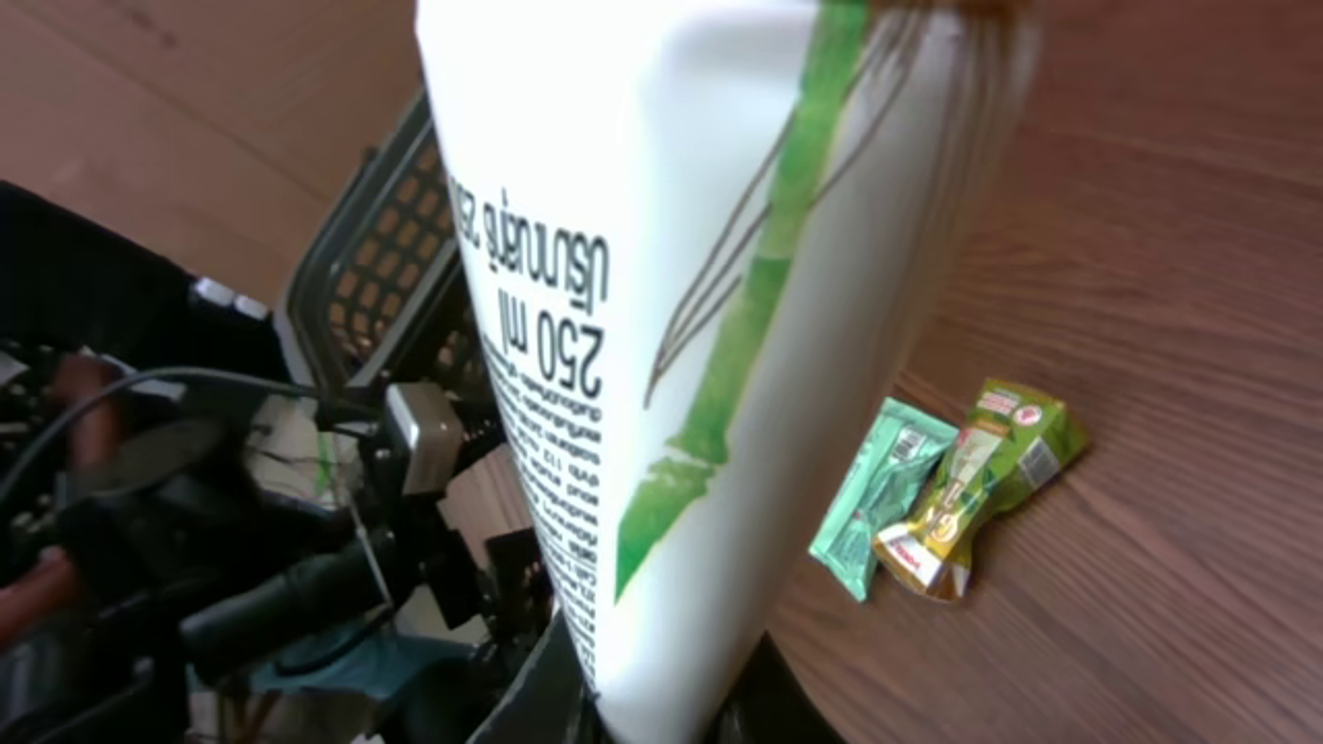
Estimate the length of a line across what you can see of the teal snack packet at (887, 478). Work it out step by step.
Physical size ≈ 12.1 cm
Endpoints: (835, 574), (923, 414)
Size in pixels = √((923 - 835)² + (574 - 414)²) = 183 px
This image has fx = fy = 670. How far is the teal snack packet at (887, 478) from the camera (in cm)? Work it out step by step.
Depth = focal length · physical size / size in pixels = 670 · 12.1 / 183 = 44.3 cm
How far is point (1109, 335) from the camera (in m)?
0.416
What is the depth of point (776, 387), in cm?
5.5
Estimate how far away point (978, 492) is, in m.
0.368
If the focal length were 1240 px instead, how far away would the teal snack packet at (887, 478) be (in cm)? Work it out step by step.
Depth = focal length · physical size / size in pixels = 1240 · 12.1 / 183 = 82.0 cm
